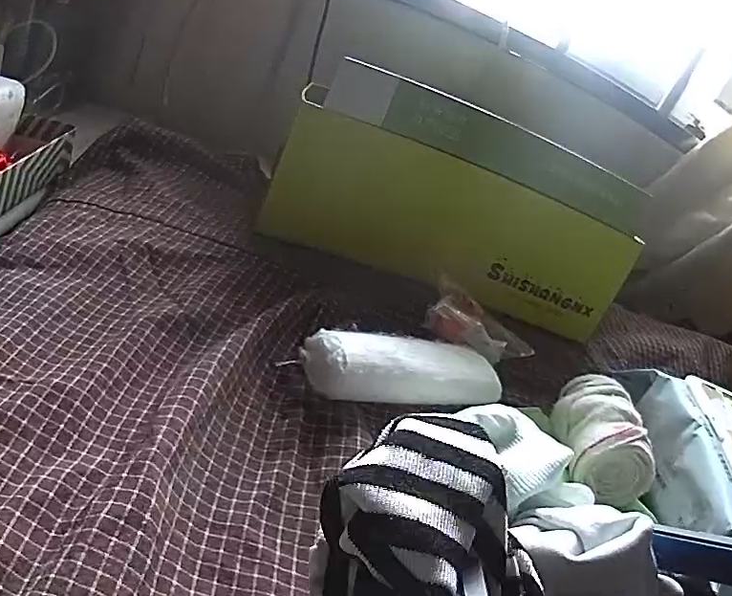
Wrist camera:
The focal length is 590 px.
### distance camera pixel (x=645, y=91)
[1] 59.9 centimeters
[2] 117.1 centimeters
1

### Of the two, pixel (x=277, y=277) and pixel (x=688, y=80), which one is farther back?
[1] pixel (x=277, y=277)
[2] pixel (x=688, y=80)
2

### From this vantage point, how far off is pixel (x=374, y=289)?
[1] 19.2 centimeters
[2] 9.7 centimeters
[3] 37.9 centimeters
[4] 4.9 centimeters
3

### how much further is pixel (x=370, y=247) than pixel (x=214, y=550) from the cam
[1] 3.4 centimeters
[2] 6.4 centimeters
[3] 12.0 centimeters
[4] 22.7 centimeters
4

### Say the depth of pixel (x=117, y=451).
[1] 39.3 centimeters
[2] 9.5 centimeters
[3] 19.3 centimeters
3

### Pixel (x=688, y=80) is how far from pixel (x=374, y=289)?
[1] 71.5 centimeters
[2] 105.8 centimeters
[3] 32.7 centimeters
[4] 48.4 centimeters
4

